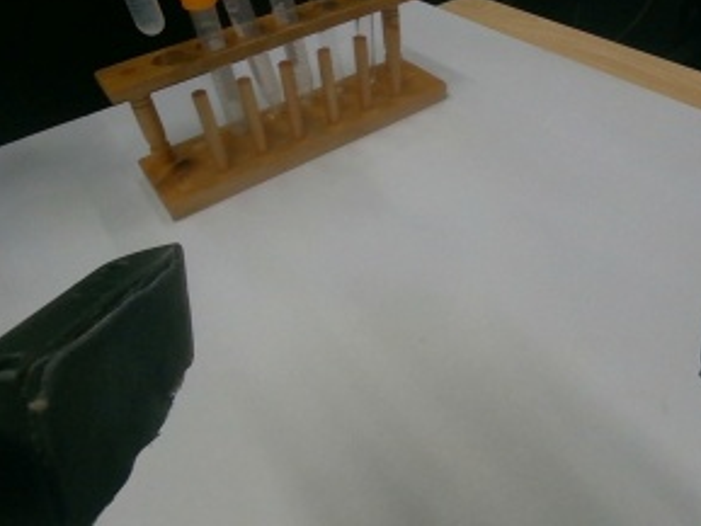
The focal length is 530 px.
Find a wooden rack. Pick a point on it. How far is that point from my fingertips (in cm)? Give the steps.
Where the fingertips would meet: at (433, 265), depth ≈ 11.2 cm
Wooden rack: at (202, 168), depth ≈ 37.0 cm
Ahead = object depth − fingertip depth = 37.0 − 11.2 = 25.8 cm
Right of the fingertips ≈ -14.2 cm
Down from the fingertips ≈ -5.3 cm
Total distance = √(ahead² + right² + down²) = √(25.8² + (-14.2)² + (-5.3)²) = 29.9 cm
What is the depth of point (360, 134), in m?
0.41
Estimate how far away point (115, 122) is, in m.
0.46
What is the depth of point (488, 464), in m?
0.22
